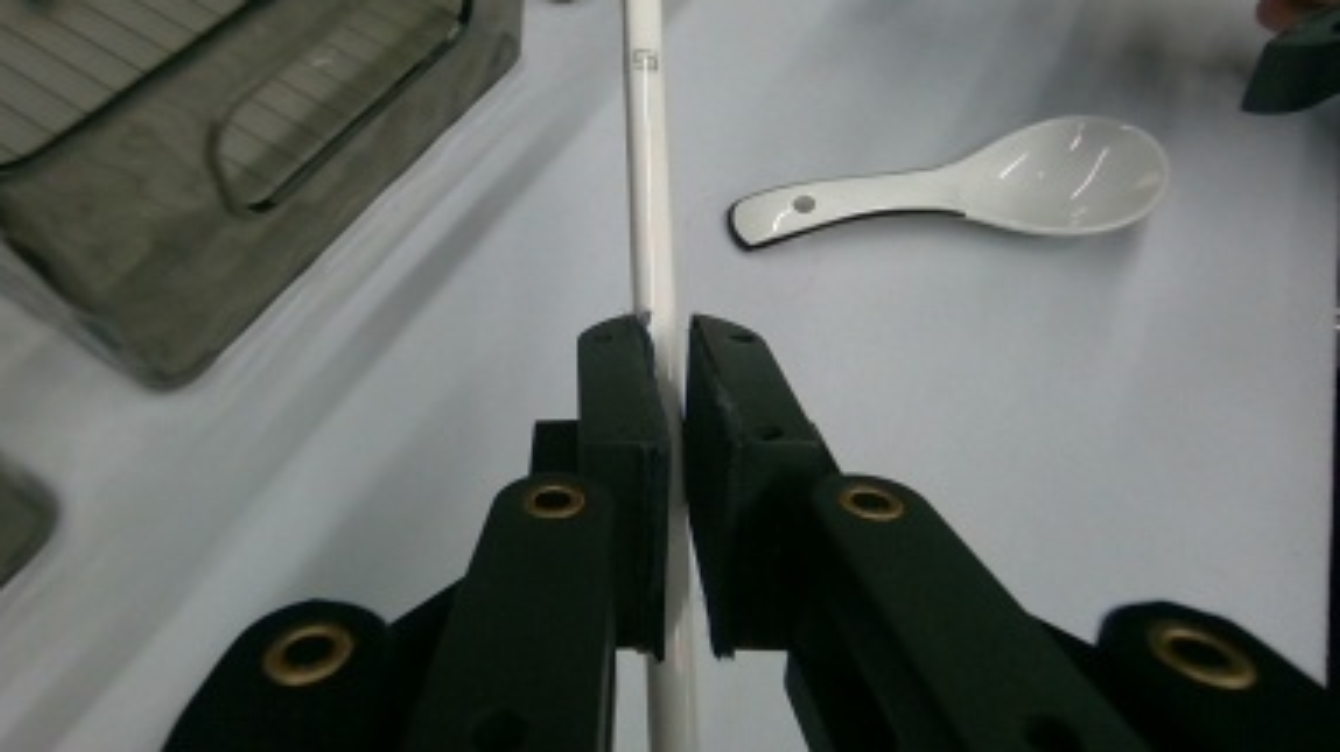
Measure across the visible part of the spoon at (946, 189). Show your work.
Physical size ≈ 13.3 cm
Opposite edges: (729, 214), (1167, 165)
Size in pixels = √((1167 - 729)² + (214 - 165)²) = 441 px
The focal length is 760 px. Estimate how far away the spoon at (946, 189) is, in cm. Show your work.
Depth = focal length · physical size / size in pixels = 760 · 13.3 / 441 = 22.9 cm
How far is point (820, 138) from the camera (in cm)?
24.4
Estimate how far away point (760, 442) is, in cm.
7.4
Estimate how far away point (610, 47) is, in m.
0.251
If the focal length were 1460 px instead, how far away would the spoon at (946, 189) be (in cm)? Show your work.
Depth = focal length · physical size / size in pixels = 1460 · 13.3 / 441 = 44.0 cm
